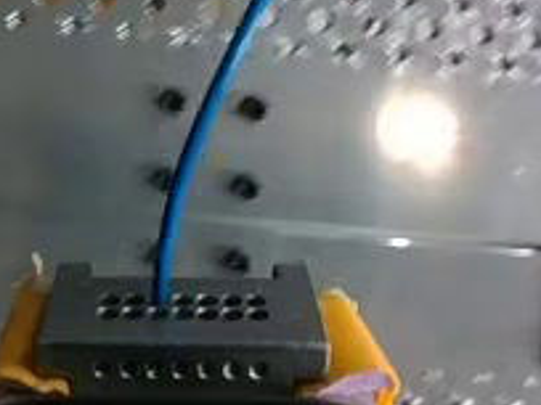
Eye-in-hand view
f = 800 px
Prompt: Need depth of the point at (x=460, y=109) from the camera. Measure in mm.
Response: 312

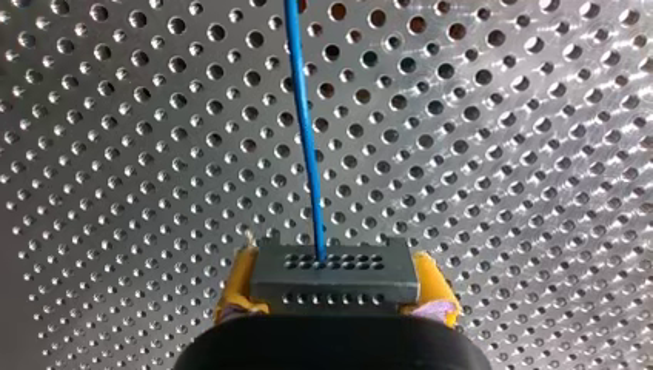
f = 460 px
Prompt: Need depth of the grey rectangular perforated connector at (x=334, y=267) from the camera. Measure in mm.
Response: 119

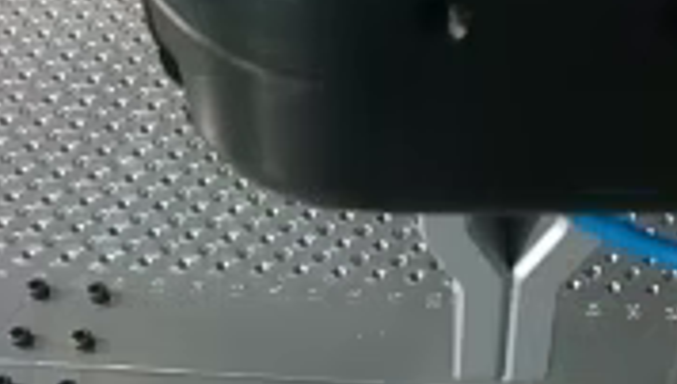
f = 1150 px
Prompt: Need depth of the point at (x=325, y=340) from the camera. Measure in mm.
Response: 558

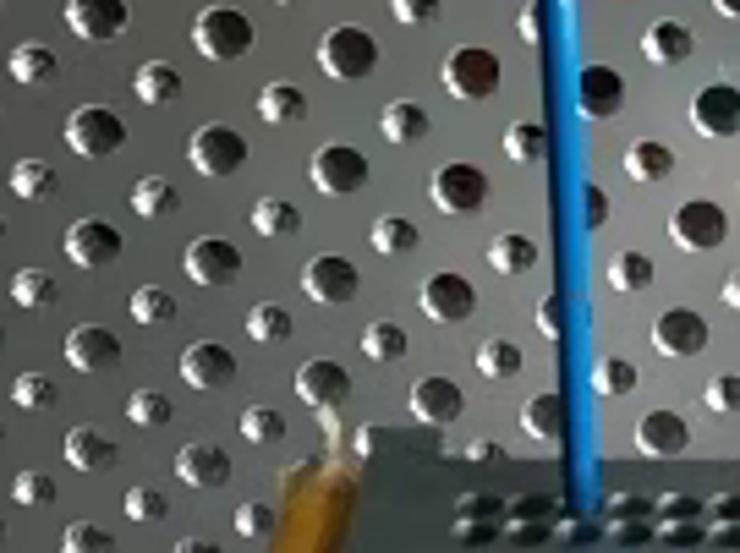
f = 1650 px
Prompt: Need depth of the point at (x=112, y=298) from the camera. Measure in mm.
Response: 293

